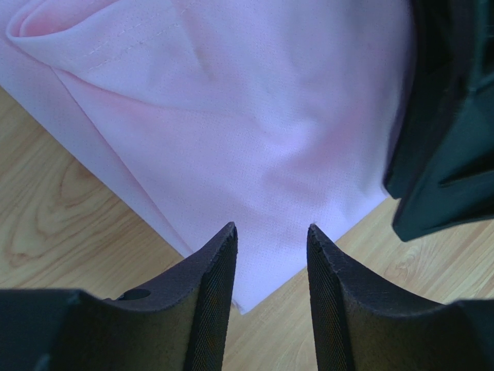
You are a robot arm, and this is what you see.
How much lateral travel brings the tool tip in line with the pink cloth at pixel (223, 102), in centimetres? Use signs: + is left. +2.6
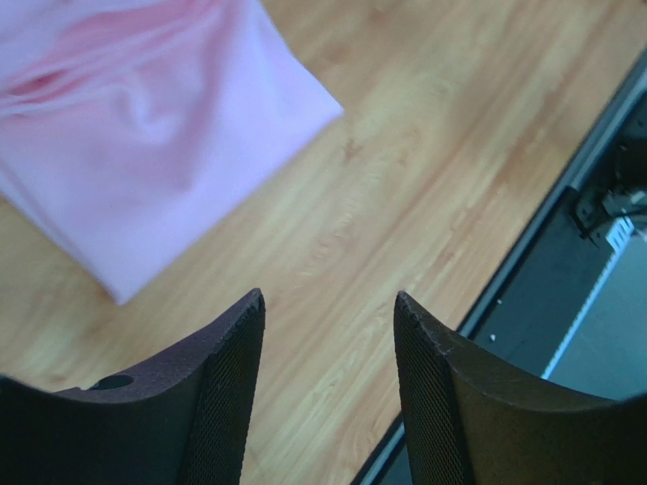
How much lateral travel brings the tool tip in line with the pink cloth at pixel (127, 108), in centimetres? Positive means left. +12.5
